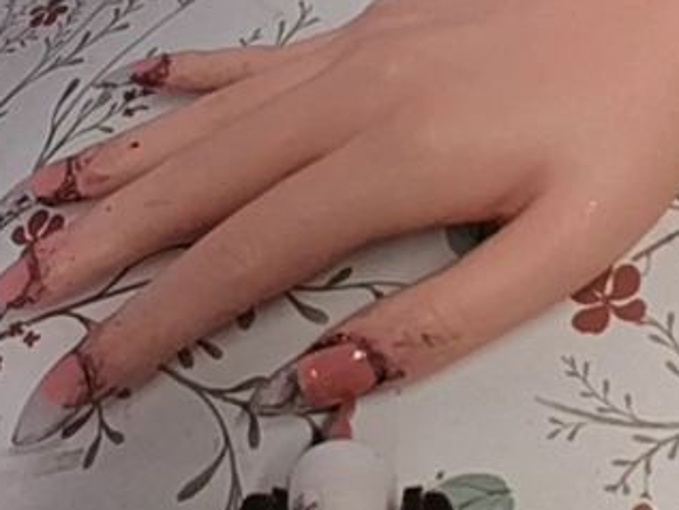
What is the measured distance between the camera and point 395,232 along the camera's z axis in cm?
14.1

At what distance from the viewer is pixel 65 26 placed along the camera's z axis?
0.208 m

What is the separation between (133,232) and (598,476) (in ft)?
0.342

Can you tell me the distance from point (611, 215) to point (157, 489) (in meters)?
0.103

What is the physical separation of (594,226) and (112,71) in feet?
0.446

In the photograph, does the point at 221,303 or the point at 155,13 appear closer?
the point at 221,303

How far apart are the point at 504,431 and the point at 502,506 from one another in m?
0.015

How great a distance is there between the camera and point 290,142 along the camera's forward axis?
0.145m

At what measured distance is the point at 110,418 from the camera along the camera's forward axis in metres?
0.144

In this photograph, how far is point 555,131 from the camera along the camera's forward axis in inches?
5.33

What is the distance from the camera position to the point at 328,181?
138mm

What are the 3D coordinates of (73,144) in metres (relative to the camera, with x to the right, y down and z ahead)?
(-0.070, -0.028, 0.183)

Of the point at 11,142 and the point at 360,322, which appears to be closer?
the point at 360,322

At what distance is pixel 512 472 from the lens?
13.2 cm

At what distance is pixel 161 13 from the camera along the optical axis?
206 mm

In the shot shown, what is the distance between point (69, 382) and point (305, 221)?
0.178 ft

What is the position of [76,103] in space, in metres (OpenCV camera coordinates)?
(-0.073, -0.041, 0.191)

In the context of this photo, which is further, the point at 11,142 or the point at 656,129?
the point at 11,142

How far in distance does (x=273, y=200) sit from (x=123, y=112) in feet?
0.234

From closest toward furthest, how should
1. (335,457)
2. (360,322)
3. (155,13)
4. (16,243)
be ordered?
(335,457), (360,322), (16,243), (155,13)

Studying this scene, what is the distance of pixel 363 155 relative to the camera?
0.138 metres

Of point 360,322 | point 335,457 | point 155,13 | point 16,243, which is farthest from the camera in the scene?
point 155,13

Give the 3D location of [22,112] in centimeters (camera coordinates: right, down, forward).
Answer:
(-9.0, -3.8, 19.1)
